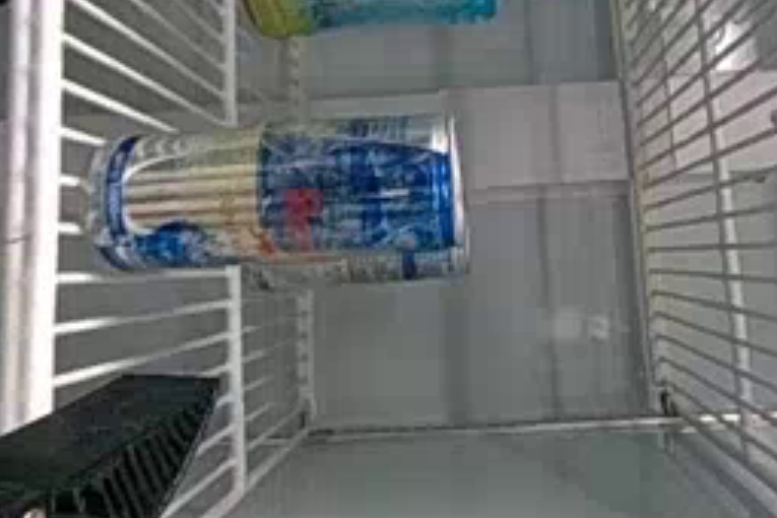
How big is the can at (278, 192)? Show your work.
Real size ≈ 13.0 cm
Opposite edges: (91, 203), (460, 182)
Size in the image = √((460 − 91)² + (203 − 182)²) = 370 px
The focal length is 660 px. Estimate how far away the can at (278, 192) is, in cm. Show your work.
Distance from the camera = focal length × real size ÷ size in the image = 660 × 13.0 ÷ 370 = 23.2 cm
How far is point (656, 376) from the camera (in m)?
0.516
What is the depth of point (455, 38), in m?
0.583
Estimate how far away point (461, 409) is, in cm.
53.9
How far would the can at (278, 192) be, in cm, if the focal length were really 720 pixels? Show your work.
Distance from the camera = focal length × real size ÷ size in the image = 720 × 13.0 ÷ 370 = 25.3 cm
